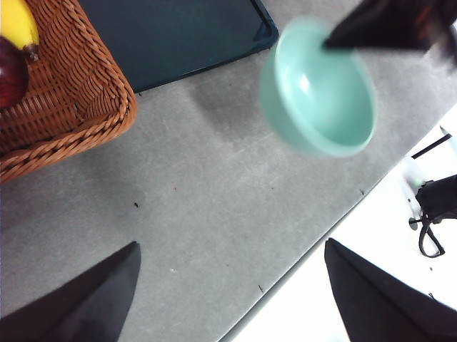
the banana at (17, 21) alignment move from the tool axis: 179 millimeters to the left / 94 millimeters up
Fingers up or down in cam image for the plum at (11, 71): Up
the plum at (11, 71) side relative to gripper (left/right): Left
approach-axis distance from the jaw tips to the banana at (17, 21): 187 millimeters
the plum at (11, 71) distance along gripper axis: 150 millimeters
